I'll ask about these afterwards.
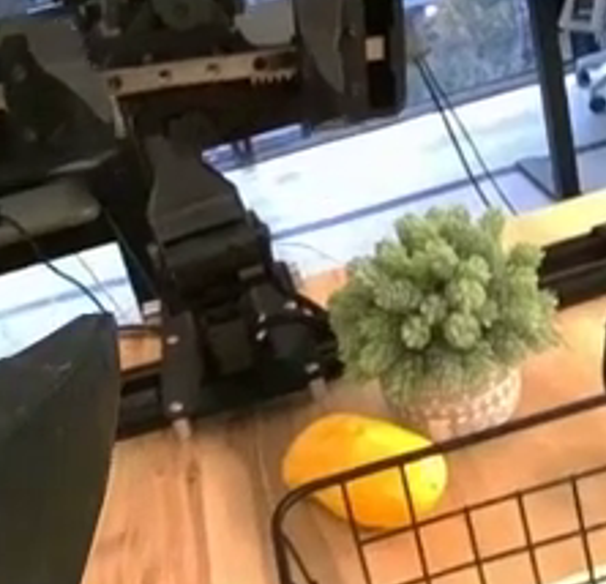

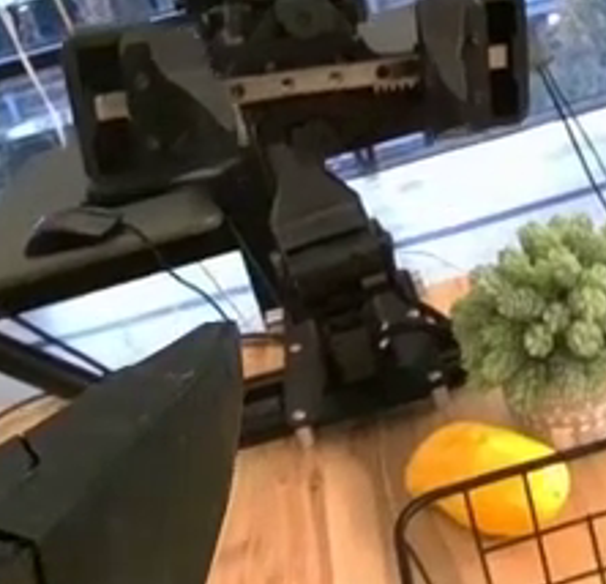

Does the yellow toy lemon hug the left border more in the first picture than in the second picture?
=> yes
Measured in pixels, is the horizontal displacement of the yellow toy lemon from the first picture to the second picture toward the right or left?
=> right
